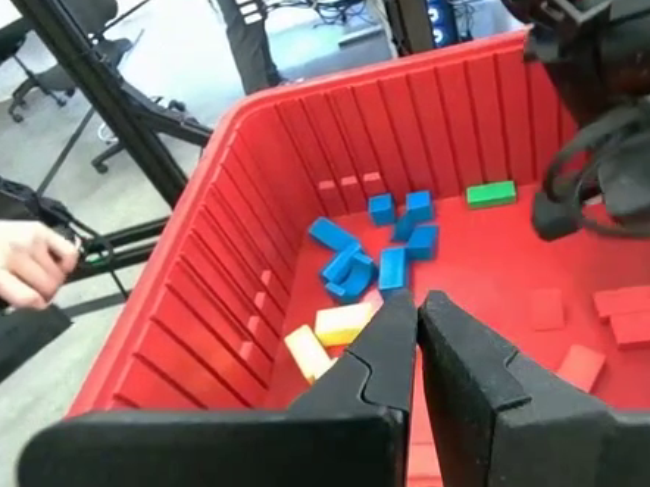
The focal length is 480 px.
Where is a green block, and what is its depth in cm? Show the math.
Location: (494, 194)
Edges: (466, 198), (516, 191)
Size in pixels = √((516 - 466)² + (198 - 191)²) = 50 px
True size ≈ 5.4 cm
Distance = focal length · true size / size in pixels = 480 · 5.4 / 50 = 51.8 cm
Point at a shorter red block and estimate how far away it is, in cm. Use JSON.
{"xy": [649, 328], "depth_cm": 38.7}
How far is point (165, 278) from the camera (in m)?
0.34
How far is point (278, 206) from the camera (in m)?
0.50
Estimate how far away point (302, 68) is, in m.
2.92
